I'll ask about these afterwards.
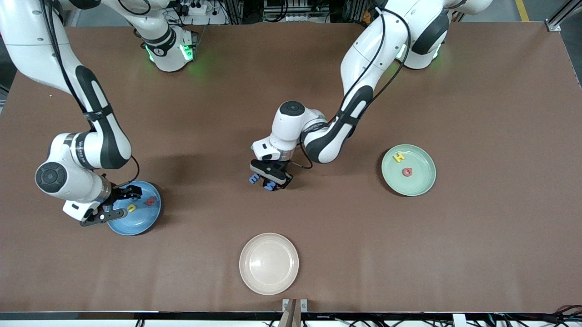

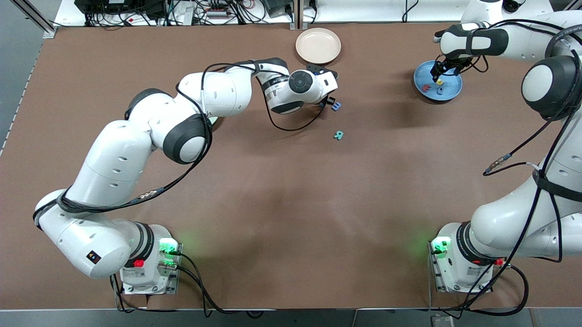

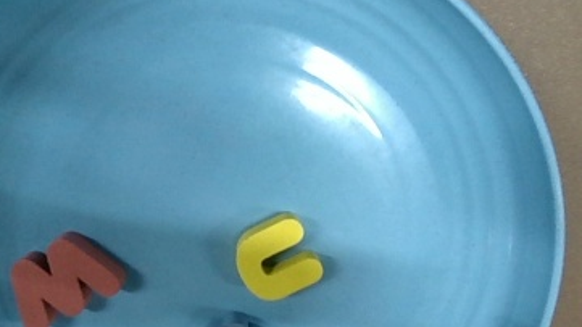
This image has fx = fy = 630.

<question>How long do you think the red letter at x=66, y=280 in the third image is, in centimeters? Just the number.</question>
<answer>3.2</answer>
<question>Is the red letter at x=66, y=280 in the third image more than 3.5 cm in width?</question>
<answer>Nope</answer>
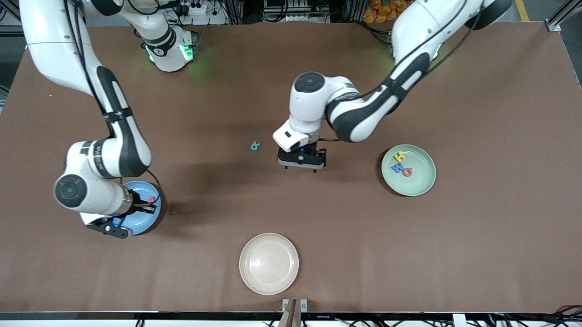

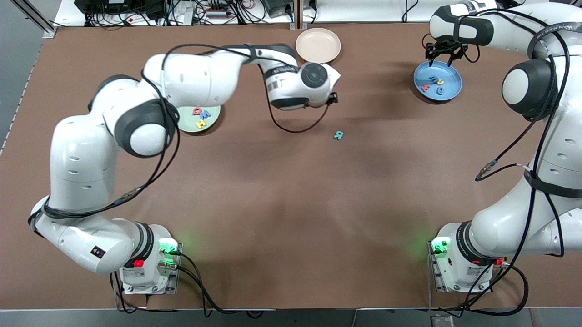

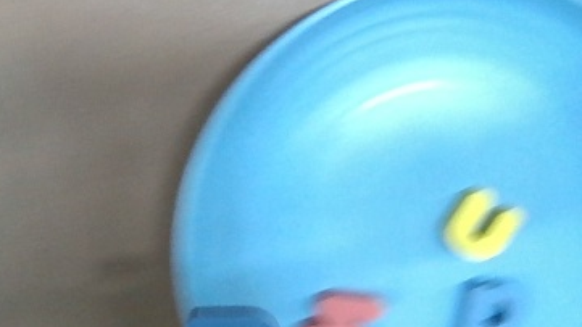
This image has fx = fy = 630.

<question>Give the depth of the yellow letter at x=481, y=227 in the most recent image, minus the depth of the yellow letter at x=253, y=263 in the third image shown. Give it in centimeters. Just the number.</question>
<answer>4.9</answer>
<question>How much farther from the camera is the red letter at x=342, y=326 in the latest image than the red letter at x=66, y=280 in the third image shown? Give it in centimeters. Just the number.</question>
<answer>5.1</answer>
